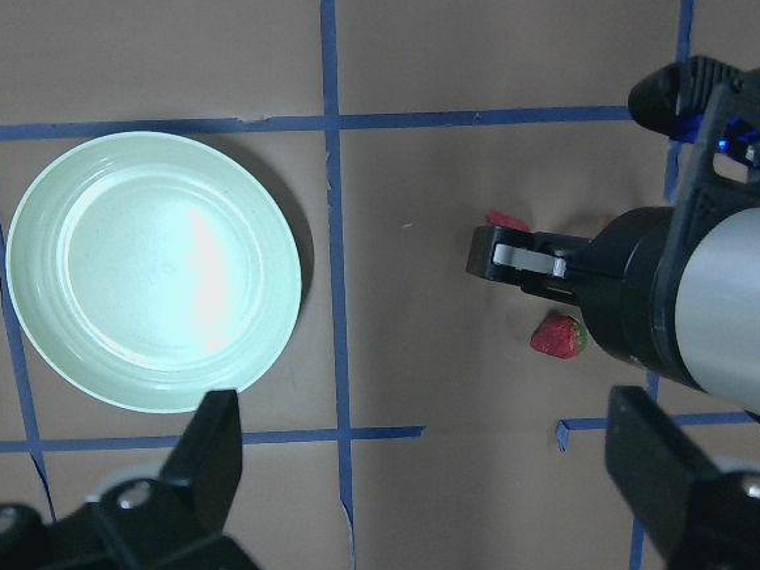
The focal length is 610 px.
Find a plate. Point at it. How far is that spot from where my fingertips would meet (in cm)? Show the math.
Where the fingertips would meet: at (422, 404), depth: about 15.9 cm
Plate: at (153, 266), depth: about 43.7 cm
Ahead = object depth - fingertip depth = 43.7 - 15.9 = 27.8 cm
Right of the fingertips: about -17.2 cm
Down from the fingertips: about -3.2 cm
Distance = sqrt(ahead^2 + right^2 + down^2) = sqrt(27.8^2 + (-17.2)^2 + (-3.2)^2) = 32.8 cm
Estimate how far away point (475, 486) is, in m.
0.492
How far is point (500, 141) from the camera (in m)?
0.428
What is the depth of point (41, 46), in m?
0.404
